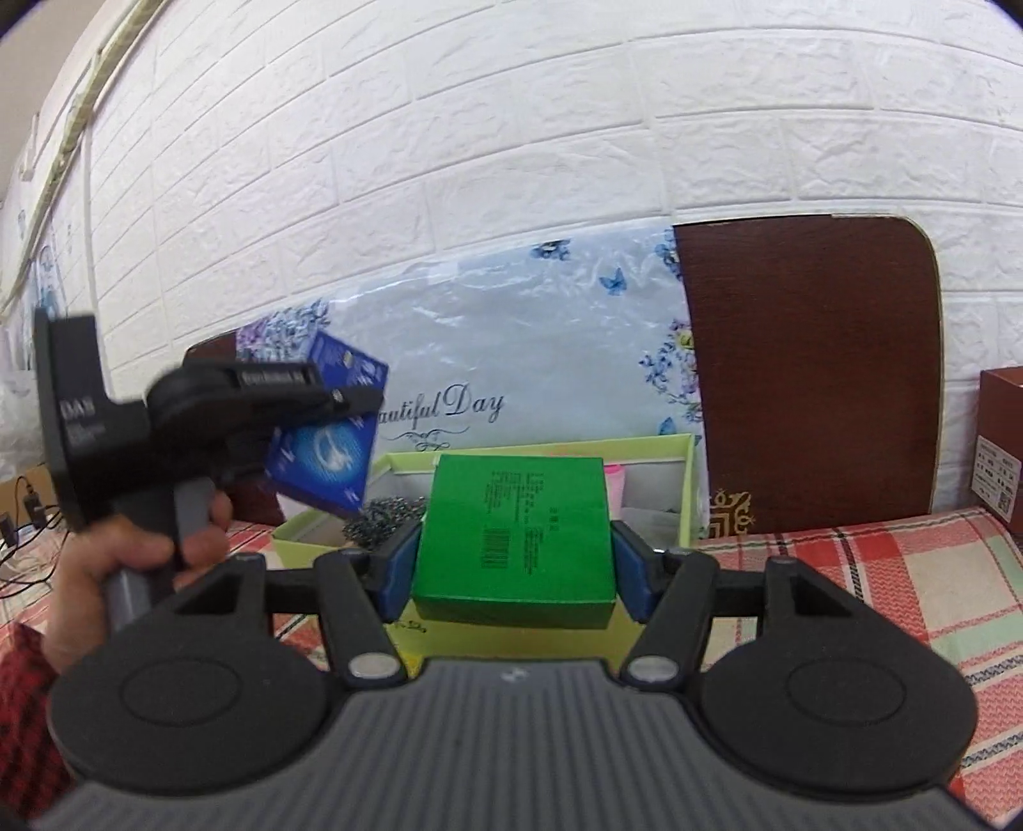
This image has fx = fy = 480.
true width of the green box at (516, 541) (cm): 5
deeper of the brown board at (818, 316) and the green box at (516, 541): brown board
